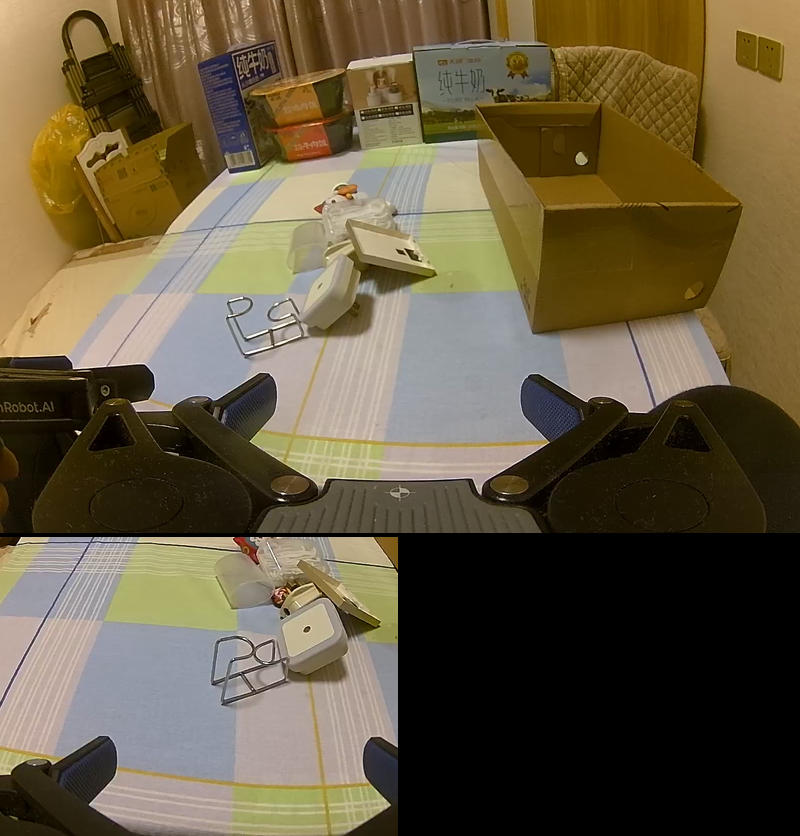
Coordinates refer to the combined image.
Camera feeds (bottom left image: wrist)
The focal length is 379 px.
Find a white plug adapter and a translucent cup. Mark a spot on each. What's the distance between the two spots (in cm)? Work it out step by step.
White plug adapter: pixel (313, 640), depth ≈ 33.5 cm
Translucent cup: pixel (242, 586), depth ≈ 42.7 cm
Gap in the image plane ≈ 8.9 cm
Depth gap = 42.7 - 33.5 = 9.2 cm
Total distance = sqrt(gap in the image plane^2 + depth gap^2) = sqrt(8.9^2 + 9.2^2) = 12.8 cm
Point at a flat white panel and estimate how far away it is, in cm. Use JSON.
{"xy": [338, 593], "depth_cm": 37.8}
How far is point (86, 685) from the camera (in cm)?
32.1
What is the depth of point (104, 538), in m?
0.51
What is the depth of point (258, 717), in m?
0.32
